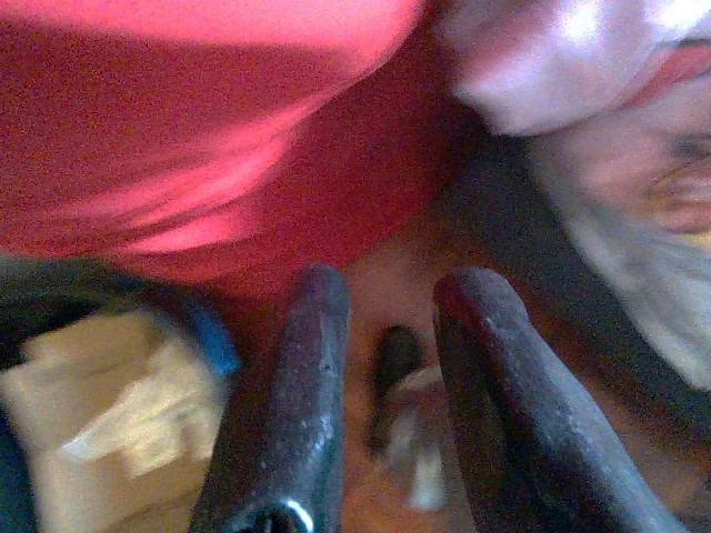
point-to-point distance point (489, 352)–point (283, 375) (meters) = 0.03
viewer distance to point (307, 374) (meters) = 0.06
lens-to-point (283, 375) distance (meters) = 0.06
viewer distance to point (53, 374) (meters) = 0.48
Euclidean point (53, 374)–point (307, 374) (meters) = 0.53
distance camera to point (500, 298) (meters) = 0.08
